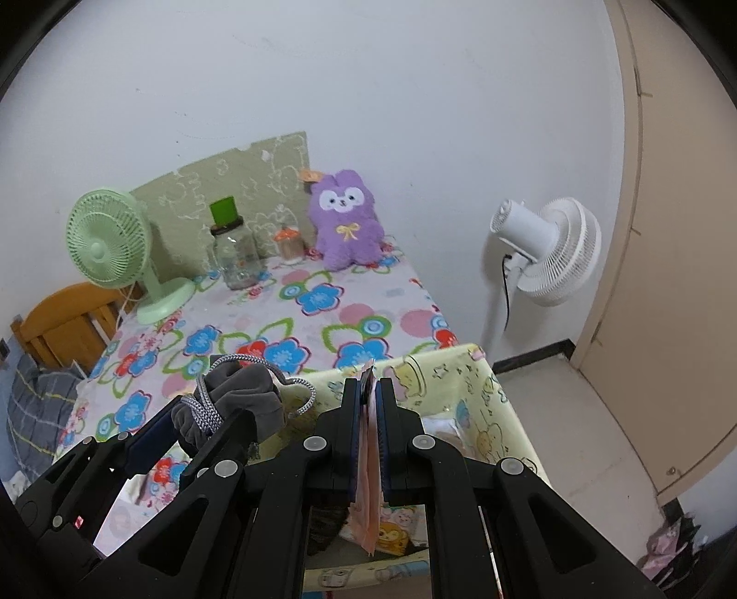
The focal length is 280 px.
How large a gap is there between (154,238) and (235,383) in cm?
69.6

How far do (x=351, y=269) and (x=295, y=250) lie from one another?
0.14 meters

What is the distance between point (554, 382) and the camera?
107.9cm

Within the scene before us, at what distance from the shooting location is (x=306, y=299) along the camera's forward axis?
19.23 inches

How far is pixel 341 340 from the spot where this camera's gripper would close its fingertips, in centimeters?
26.5

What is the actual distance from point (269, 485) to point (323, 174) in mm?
624

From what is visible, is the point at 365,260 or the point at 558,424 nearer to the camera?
the point at 365,260

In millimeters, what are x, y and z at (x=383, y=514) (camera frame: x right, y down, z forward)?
(13, 148, 175)

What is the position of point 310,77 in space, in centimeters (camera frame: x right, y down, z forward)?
(-12.0, -50.8, 43.7)

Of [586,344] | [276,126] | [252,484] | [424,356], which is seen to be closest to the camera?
[252,484]

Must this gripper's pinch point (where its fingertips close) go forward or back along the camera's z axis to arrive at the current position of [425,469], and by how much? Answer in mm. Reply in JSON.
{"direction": "back", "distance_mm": 58}

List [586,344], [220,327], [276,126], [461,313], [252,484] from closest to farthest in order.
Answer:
[252,484], [220,327], [276,126], [461,313], [586,344]

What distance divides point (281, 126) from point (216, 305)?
40.5 centimetres

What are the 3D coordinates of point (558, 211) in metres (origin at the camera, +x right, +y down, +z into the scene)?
(0.475, -0.259, 0.552)

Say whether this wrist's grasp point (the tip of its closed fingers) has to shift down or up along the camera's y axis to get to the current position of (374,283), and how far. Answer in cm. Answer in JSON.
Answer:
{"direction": "up", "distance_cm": 9.5}

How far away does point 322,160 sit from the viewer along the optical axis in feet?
1.84

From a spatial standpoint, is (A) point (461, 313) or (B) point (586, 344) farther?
(B) point (586, 344)

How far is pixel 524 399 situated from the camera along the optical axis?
3.447 feet

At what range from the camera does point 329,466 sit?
0.238 feet

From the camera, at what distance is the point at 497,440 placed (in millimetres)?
174

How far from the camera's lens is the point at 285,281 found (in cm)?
54.9

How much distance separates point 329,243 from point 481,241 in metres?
0.46

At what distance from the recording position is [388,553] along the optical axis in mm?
153

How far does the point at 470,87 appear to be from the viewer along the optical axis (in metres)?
0.48

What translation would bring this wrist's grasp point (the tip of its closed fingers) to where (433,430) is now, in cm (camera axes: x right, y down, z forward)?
(6.4, 7.4, 12.6)

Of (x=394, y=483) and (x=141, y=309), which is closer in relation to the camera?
(x=394, y=483)

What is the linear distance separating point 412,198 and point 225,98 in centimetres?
50.7
